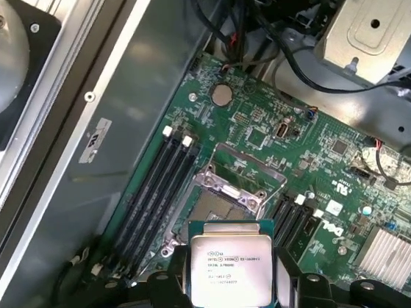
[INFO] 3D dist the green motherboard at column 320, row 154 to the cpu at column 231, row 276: 179 mm.
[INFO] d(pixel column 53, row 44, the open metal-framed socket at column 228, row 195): 246 mm.
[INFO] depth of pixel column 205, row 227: 145 mm.
